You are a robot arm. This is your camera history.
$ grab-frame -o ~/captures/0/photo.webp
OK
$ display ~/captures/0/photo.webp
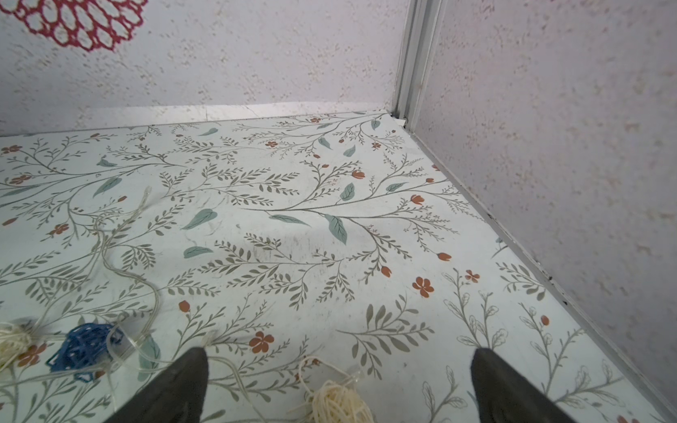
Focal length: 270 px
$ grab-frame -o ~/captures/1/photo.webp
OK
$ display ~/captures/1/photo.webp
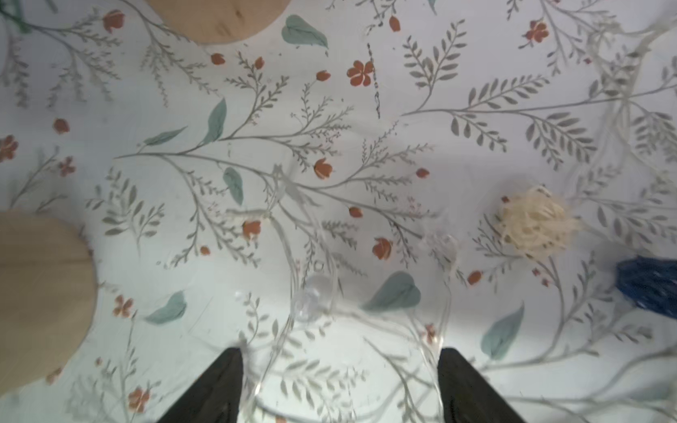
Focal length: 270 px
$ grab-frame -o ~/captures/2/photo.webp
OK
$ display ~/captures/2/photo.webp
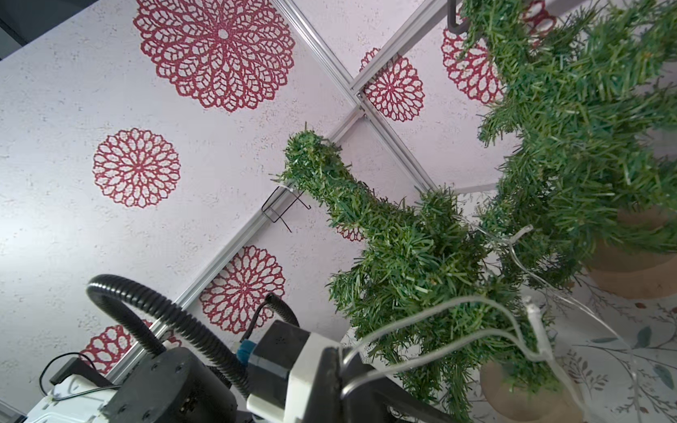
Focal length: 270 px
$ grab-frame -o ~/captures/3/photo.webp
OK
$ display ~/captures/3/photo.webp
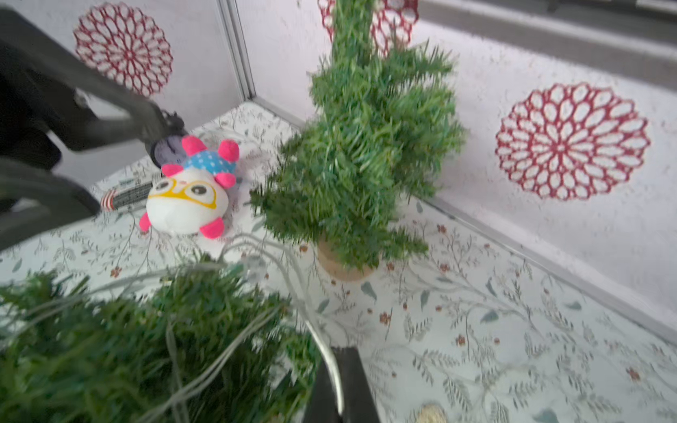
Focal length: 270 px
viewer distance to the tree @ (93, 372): 90 mm
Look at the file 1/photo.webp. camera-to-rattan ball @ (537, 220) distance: 137 mm
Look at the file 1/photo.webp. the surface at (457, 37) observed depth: 166 mm
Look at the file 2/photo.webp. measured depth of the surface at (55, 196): 573 mm
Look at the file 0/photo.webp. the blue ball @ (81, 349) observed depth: 156 mm
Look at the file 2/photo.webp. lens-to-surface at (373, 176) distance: 870 mm
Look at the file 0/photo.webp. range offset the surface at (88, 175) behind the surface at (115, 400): 142 mm
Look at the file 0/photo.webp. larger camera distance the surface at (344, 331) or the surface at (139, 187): The surface at (139, 187)
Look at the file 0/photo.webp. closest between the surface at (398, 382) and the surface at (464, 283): The surface at (398, 382)
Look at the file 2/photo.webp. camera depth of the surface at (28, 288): 553 mm
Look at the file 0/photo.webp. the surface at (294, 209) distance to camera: 279 mm
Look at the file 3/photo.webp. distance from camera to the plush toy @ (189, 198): 446 mm
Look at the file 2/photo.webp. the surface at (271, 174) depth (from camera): 748 mm
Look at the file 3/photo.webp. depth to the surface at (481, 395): 346 mm
